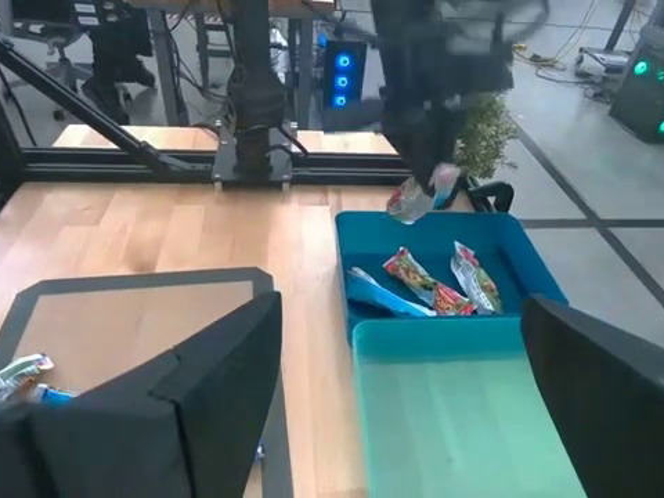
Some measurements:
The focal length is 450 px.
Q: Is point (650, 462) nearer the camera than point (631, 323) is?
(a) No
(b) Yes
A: b
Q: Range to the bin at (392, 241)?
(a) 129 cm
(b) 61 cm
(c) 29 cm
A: b
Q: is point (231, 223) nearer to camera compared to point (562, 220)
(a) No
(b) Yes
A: b
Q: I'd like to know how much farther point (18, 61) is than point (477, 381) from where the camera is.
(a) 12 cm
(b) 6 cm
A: a
